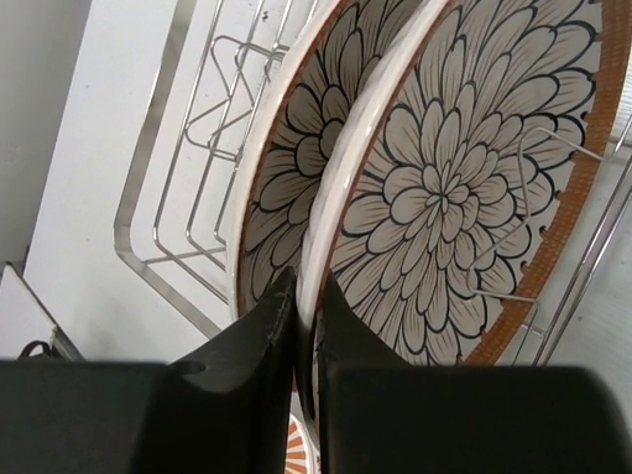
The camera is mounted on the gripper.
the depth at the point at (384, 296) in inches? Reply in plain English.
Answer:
Relative to the camera, the point at (384, 296) sits at a depth of 7.9 inches.
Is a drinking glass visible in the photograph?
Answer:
No, none is visible.
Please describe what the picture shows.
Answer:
The picture shows a black gripper at the edge of a plate, among plates with dark petal patterns and brown rims standing in a metal wire rack on a pale surface.
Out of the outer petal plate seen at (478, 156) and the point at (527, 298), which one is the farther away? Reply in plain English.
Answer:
Of the outer petal plate seen at (478, 156) and the point at (527, 298), the camera is farther from the point at (527, 298).
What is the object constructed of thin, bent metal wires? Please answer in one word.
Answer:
Rack
